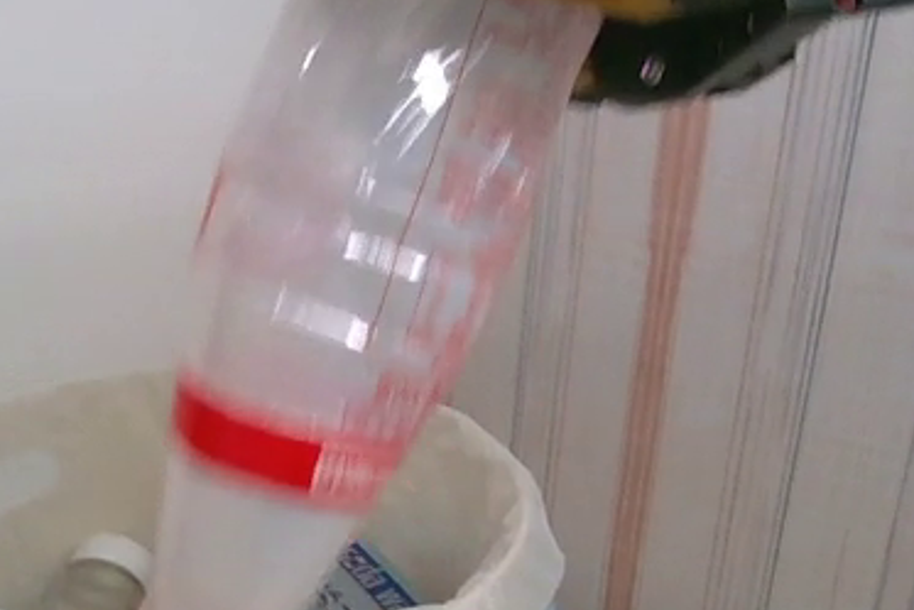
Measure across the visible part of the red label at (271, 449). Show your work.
True size ≈ 4.2 cm
Edge pixels: (175, 422), (382, 482)
Apparent size = √((382 − 175)² + (482 − 422)²) = 216 px
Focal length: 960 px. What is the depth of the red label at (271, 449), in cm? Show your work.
Distance from the camera = focal length × true size / apparent size = 960 × 4.2 / 216 = 18.7 cm
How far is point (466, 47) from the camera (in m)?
0.158
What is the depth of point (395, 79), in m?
0.159
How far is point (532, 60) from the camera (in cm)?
16.2
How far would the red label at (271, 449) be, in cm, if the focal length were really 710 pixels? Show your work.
Distance from the camera = focal length × true size / apparent size = 710 × 4.2 / 216 = 13.8 cm
